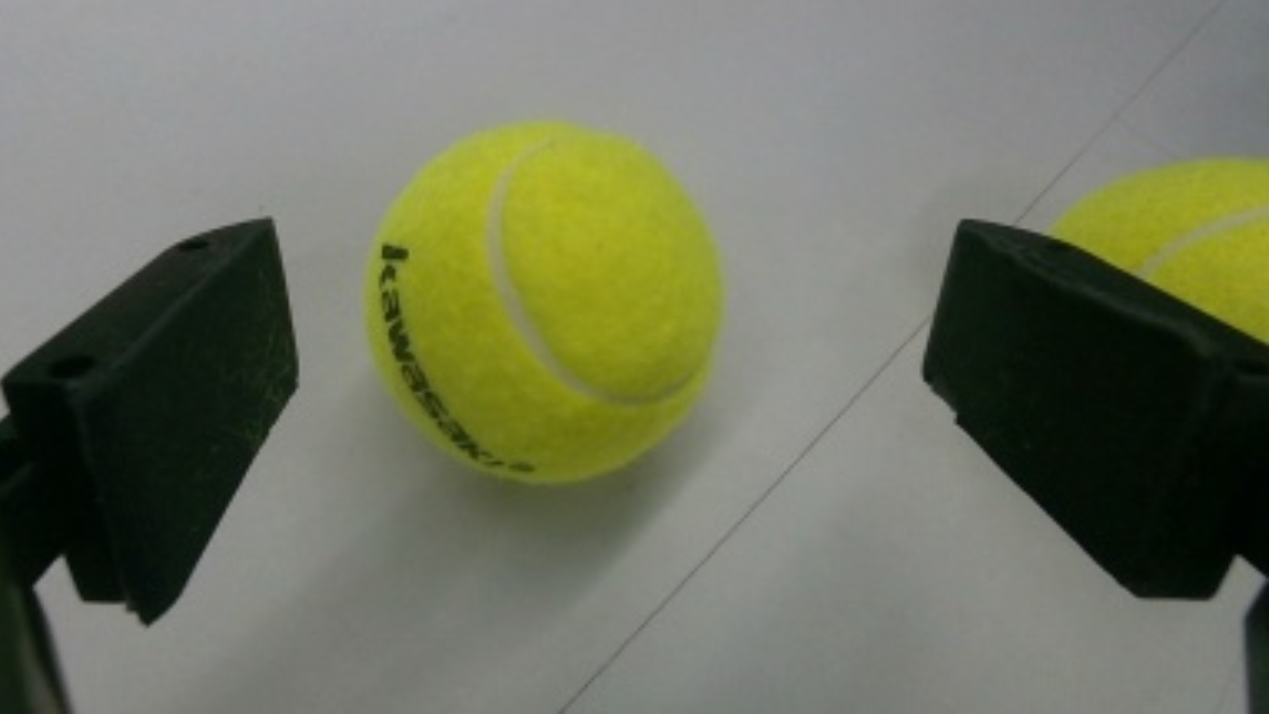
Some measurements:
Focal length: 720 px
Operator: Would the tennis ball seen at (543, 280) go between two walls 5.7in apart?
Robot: yes
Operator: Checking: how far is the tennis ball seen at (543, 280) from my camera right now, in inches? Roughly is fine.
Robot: 4in
